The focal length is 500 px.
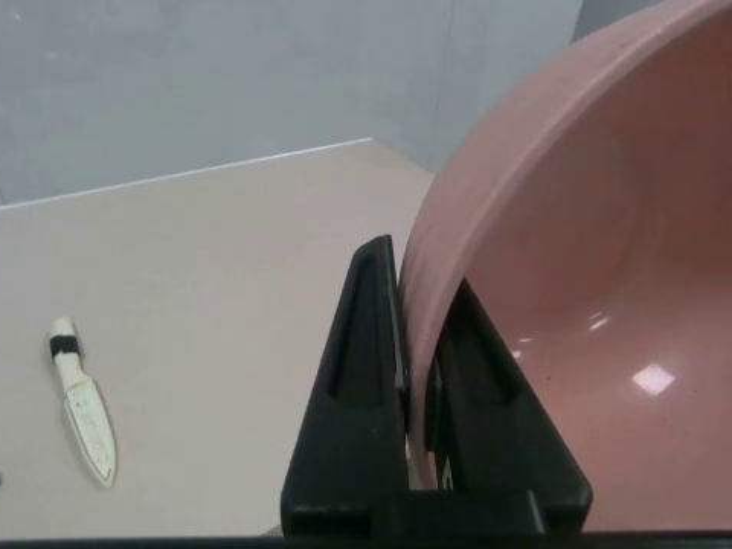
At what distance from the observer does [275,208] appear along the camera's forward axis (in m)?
0.771

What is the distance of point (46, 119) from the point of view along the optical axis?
2.152 feet

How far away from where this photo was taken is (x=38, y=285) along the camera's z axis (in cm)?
54.8

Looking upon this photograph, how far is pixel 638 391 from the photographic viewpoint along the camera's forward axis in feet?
0.504

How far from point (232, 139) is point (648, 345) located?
781 millimetres

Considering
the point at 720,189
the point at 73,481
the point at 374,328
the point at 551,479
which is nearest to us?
the point at 551,479

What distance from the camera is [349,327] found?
9.0cm

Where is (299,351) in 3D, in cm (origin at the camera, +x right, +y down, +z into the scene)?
(-6.9, 7.9, 51.0)

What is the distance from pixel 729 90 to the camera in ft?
0.387

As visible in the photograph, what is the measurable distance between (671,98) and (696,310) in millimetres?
69

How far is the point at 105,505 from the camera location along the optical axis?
0.348m

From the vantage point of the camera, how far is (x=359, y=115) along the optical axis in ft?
3.128

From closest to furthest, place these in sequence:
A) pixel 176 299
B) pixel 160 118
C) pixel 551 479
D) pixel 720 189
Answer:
pixel 551 479
pixel 720 189
pixel 176 299
pixel 160 118

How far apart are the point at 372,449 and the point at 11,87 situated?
749 mm

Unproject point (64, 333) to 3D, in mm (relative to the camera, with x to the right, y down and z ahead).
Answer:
(-288, 56, 470)

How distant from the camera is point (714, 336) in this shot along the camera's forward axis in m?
0.152

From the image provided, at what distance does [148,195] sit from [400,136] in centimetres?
52.6

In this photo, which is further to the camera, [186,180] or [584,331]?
[186,180]

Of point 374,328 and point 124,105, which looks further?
point 124,105

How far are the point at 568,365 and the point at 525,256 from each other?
41 millimetres

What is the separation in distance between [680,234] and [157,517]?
1.189 ft

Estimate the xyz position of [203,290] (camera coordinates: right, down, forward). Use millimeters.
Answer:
(-189, 19, 578)
